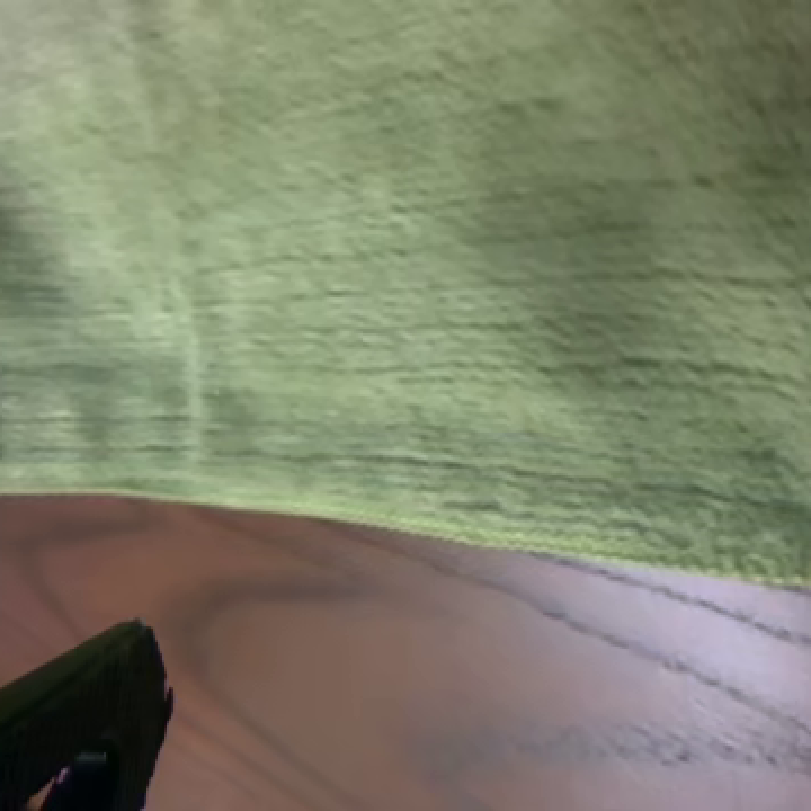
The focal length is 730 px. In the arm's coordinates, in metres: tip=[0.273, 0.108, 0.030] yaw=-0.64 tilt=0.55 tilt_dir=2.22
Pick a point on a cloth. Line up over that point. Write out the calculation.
Cloth: at (424, 266)
Going straight down, the gripper lands at: (629, 535)
Gap right in the image: about -0.044 m
Gap up in the image: about 0.046 m
Image right, in the arm's axes = (cos(yaw), sin(yaw)) = (cos(-0.64), sin(-0.64)) = (0.802, -0.597)
Image up, in the arm's axes = (-sin(yaw), cos(yaw)) = (0.597, 0.802)
Move = gap right * image right + gap up * image up = -0.044 * (0.802, -0.597) + 0.046 * (0.597, 0.802) = (-0.008, 0.063) m
New position = tip + move = (0.273, 0.108) + (-0.008, 0.063) = (0.265, 0.171) m
Length of the move = sqrt((-0.008)^2 + 0.063^2) = 0.064 m
Lined up before moving (within 0.02 m)? 0.064 >= 0.02, so no
